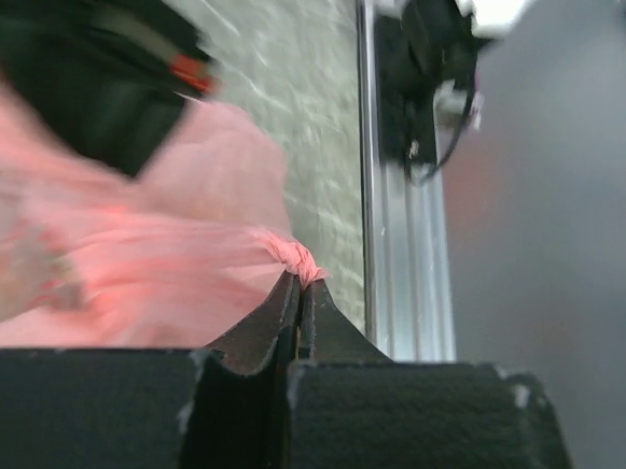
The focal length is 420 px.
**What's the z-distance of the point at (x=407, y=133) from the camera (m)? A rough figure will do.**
0.47 m

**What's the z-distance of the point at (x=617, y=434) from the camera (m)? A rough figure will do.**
0.47 m

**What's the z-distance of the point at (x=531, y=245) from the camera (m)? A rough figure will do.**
0.50 m

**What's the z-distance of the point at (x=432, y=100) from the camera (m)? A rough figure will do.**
0.47 m

